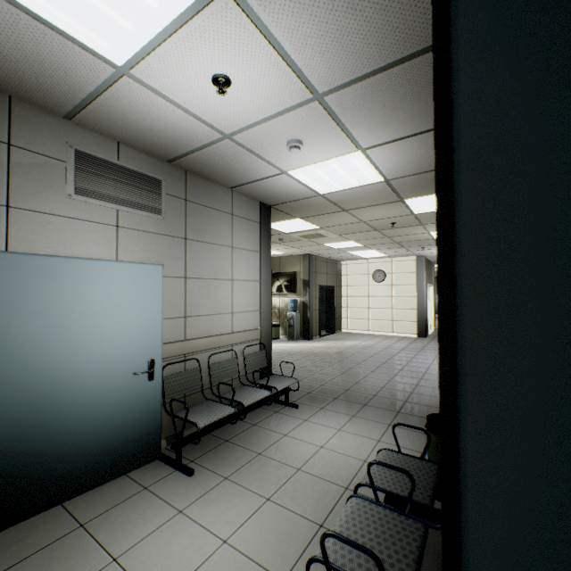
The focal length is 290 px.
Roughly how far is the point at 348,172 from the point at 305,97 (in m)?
1.53

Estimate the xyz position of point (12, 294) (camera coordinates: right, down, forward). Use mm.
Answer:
(-2042, 70, 2139)

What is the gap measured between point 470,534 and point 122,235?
3.33 metres

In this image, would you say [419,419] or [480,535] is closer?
[480,535]

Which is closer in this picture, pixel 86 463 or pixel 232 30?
pixel 232 30

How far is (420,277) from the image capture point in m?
11.5

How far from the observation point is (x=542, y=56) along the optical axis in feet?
0.81

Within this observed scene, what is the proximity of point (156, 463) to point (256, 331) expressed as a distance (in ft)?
7.08

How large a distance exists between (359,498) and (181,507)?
59.2 inches

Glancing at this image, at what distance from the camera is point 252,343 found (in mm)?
4566

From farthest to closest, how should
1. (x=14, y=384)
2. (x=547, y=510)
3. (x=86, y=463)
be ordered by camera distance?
1. (x=86, y=463)
2. (x=14, y=384)
3. (x=547, y=510)

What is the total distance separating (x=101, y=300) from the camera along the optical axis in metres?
2.59

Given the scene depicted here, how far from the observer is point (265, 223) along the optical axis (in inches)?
192

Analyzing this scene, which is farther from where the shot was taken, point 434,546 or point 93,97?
point 93,97

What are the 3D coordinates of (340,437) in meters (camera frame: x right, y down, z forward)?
(0.67, 1.85, 3.47)

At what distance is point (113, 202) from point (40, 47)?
1.27m

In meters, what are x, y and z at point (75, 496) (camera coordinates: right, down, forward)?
(-1.78, 1.78, 2.41)

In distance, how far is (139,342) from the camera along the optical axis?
2.85 m

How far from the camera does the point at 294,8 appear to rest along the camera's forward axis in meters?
1.55

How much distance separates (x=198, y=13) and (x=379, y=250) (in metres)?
9.33

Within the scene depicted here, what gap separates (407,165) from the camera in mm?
3443

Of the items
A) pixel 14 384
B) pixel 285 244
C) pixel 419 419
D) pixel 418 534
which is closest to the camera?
pixel 418 534

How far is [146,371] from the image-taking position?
281 centimetres
